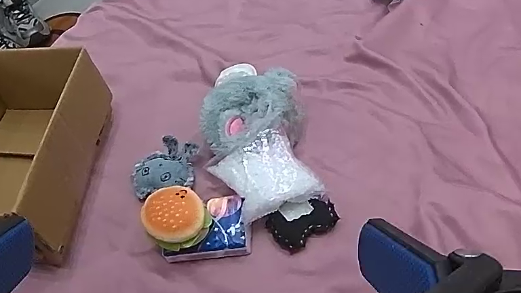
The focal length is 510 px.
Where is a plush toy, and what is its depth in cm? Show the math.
Pixel: (167, 167)
Endpoints: (132, 174), (193, 157)
Size in pixels = √((193 − 132)² + (174 − 157)²) = 63 px
True size ≈ 6.0 cm
Distance = focal length × true size / size in pixels = 510 × 6.0 / 63 = 48.6 cm
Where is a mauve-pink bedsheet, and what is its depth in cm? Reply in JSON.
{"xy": [498, 112], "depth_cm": 43.4}
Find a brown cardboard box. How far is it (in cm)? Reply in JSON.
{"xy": [16, 131], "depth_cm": 55.8}
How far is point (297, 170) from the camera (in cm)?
39.6
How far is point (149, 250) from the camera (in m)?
0.43
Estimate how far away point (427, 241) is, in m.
0.35
